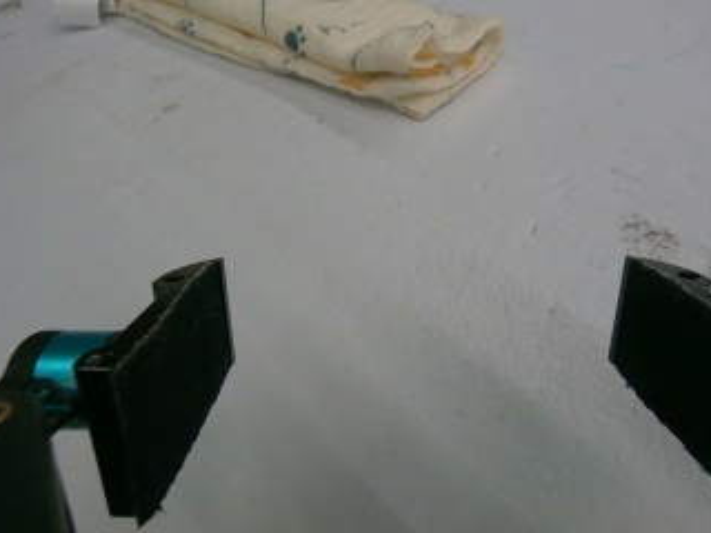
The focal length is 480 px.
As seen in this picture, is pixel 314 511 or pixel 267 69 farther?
pixel 267 69

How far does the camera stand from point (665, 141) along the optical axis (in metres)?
0.180

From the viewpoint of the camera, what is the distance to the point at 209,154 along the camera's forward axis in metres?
0.216

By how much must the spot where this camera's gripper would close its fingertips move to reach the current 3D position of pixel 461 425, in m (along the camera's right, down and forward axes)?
(0.015, 0.035, 0.014)

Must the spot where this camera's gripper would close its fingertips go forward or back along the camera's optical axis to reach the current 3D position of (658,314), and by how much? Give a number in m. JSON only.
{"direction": "back", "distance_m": 0.028}

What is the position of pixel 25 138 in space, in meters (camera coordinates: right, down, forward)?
(-0.167, -0.065, 0.248)

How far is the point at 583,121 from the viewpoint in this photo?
0.194 m

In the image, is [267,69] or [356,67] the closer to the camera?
[356,67]

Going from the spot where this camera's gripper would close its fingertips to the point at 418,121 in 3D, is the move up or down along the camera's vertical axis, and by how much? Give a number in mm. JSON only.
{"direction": "up", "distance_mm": 70}

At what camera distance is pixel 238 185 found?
0.200 m

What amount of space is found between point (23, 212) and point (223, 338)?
0.545ft

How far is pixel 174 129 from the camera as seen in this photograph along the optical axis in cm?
23.2

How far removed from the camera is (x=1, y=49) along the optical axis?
32.1 cm

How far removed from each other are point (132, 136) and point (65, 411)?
199 mm

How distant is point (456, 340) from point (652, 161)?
0.106 metres

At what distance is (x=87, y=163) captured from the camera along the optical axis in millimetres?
227

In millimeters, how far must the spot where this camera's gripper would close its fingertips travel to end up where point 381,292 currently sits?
44

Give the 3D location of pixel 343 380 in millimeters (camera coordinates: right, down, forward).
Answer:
(-3, 33, 139)

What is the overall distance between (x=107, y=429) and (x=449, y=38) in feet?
0.645

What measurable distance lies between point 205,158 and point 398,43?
9.6 centimetres

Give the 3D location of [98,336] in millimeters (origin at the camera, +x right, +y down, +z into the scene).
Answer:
(-40, 11, 76)

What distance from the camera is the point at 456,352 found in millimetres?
139

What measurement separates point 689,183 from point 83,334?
18.7 centimetres

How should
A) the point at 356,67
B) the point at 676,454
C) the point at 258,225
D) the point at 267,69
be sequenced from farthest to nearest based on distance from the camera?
1. the point at 267,69
2. the point at 356,67
3. the point at 258,225
4. the point at 676,454

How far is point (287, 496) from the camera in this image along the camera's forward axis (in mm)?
122

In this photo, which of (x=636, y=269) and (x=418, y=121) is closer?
(x=636, y=269)

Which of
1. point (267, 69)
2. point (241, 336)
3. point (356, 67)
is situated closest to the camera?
point (241, 336)
